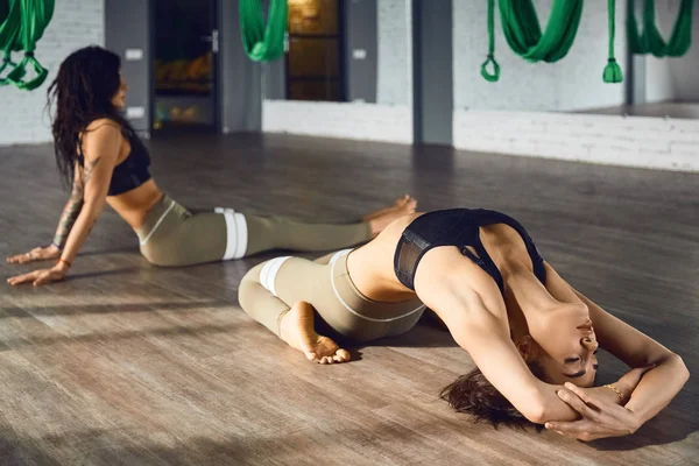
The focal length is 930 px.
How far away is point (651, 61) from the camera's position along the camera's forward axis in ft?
37.9

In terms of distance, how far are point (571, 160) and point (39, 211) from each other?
435 cm

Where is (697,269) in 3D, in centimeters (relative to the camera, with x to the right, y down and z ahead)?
(137, 14, 368)

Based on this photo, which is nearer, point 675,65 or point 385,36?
point 385,36

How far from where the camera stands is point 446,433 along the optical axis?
6.86ft

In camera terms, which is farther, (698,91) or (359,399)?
(698,91)

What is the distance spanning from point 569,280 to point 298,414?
165cm

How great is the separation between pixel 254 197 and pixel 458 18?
4077 millimetres

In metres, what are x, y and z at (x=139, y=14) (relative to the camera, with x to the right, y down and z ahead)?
(-2.31, -2.40, 10.23)

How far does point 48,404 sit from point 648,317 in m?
1.86

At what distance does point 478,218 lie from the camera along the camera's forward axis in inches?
82.0

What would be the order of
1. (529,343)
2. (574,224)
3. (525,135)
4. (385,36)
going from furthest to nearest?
(385,36) > (525,135) > (574,224) > (529,343)

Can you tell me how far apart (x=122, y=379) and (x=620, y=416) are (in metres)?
1.31

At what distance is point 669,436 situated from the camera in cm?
207

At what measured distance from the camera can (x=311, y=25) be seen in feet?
34.8

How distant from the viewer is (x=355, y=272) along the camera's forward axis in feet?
7.98

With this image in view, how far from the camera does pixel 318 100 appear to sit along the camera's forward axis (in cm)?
1058

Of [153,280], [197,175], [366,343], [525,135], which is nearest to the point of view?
[366,343]

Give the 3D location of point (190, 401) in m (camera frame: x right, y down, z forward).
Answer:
(-0.40, 0.42, 2.33)

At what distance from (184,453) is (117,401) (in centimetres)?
40

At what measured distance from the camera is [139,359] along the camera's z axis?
2.67 metres

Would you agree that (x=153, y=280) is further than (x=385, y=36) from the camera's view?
No

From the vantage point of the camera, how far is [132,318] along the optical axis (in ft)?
10.2
